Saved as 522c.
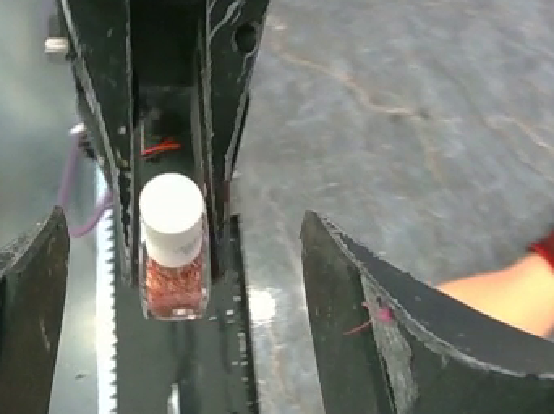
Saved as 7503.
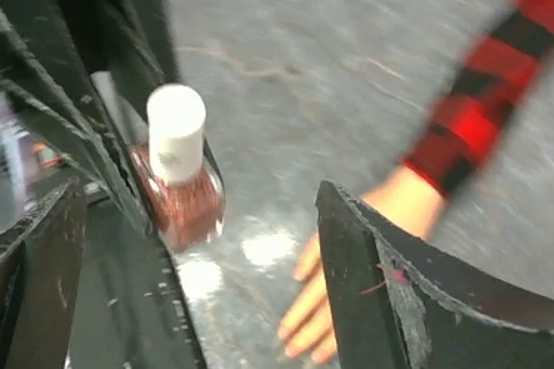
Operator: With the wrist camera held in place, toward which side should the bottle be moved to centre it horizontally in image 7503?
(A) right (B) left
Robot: A
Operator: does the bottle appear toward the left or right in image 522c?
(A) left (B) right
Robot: A
